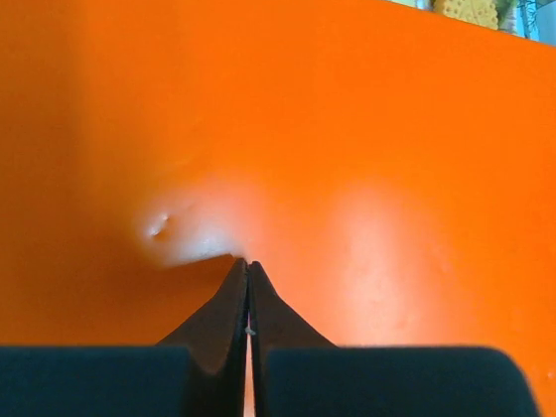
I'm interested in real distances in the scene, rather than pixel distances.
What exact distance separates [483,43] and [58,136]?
0.573ft

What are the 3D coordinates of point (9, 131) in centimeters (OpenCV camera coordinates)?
(-7.8, -2.2, 12.0)

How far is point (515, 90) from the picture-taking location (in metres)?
0.20

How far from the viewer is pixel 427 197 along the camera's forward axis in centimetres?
17.6

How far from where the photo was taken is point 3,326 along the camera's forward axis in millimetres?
118

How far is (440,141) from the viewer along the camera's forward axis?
0.18 metres

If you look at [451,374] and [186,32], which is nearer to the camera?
[451,374]

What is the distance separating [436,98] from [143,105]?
0.12 m

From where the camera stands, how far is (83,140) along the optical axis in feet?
0.42

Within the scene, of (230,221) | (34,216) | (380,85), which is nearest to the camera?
(34,216)

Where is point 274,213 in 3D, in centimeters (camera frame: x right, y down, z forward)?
(-0.1, 0.2, 15.0)

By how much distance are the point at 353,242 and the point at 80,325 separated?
9.8 cm

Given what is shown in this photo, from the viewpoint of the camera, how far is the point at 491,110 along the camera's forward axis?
190 millimetres

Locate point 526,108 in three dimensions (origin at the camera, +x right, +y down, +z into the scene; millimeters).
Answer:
(112, -45, 198)

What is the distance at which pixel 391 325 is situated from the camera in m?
0.17

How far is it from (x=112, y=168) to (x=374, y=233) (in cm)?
9.8

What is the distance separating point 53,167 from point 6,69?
31 millimetres

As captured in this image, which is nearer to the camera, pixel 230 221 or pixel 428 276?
pixel 230 221

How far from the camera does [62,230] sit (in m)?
0.12

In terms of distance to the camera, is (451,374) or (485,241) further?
(485,241)

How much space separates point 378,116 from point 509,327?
11.1 cm

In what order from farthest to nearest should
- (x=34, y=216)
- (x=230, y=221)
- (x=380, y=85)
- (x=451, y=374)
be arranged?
(x=380, y=85), (x=230, y=221), (x=34, y=216), (x=451, y=374)

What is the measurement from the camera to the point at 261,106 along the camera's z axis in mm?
149
